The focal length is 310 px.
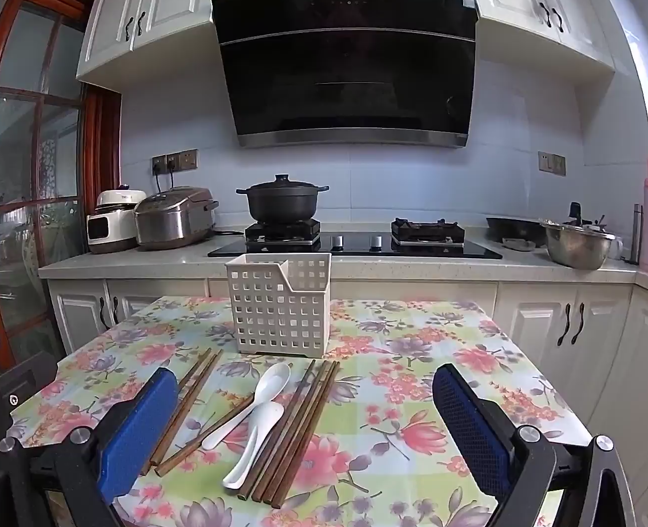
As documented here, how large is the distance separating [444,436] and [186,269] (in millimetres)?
687

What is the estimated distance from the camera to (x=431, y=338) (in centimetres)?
51.0

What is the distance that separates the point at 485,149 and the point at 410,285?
34.19 inches

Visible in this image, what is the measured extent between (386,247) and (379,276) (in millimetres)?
200

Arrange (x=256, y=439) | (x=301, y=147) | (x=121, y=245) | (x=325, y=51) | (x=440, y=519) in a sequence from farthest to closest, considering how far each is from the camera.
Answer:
(x=301, y=147), (x=121, y=245), (x=325, y=51), (x=256, y=439), (x=440, y=519)

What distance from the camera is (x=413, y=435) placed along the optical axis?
0.929ft

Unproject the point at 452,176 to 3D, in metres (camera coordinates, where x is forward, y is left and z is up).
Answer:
(1.185, -0.541, 0.372)

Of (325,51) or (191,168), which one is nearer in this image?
(325,51)

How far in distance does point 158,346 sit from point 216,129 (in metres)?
1.074

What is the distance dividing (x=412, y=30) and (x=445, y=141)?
1.479 feet

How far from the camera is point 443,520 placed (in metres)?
0.171

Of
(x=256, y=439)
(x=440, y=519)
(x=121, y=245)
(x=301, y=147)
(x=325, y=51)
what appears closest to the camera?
(x=440, y=519)

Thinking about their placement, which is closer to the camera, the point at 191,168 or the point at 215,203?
the point at 215,203

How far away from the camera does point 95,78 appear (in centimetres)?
93.5

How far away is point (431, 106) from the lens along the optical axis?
0.988 metres

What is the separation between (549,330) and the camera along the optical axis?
0.699 m

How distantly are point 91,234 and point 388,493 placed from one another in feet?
4.232

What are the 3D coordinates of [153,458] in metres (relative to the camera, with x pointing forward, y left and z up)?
(0.225, 0.168, -0.192)

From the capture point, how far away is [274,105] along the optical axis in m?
1.030

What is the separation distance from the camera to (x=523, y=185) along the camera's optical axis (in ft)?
3.776

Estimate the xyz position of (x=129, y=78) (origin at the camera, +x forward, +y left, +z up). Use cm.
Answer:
(106.2, 91.3, 92.1)

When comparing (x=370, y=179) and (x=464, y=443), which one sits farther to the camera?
(x=370, y=179)

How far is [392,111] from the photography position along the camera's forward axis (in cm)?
101.9
